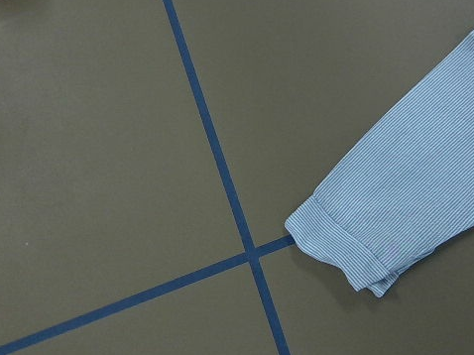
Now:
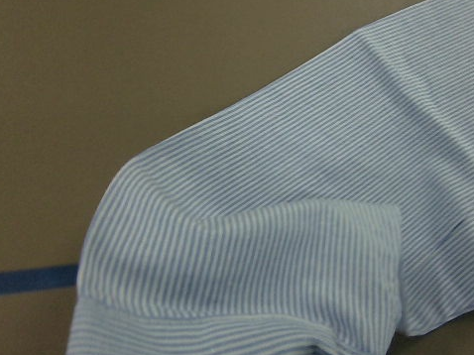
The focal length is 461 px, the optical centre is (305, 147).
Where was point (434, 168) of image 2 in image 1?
out of view
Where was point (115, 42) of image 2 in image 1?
[344, 90]
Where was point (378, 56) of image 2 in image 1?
out of view
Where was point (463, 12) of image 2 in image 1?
out of view
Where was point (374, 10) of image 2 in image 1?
out of view
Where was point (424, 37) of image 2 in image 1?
out of view
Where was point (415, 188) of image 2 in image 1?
out of view
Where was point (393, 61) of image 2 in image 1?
out of view
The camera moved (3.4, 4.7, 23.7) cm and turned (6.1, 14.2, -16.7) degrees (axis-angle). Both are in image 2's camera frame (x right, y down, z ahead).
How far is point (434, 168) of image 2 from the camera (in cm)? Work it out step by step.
In image 1: out of view, so can't triangulate
Depth ≈ 27.9 cm
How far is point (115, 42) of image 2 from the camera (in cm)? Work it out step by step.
In image 1: (344, 90)
Lens distortion: small
With the camera's turn undone = (344, 90) rotated by (-6.1, -14.2, 16.7) degrees = (238, 136)
Disparity in x = 238 − 115 = 123 px
Pixels from centre = 238 − 305 = -67 px
Depth = (focal length × move right − pixels from centre × move ahead) / disparity = (461 × 3.4 − (-67) × 23.7) / 123 = (1567.4 − (-1587.9)) / 123 = 3155.3 / 123 = 25.7 cm
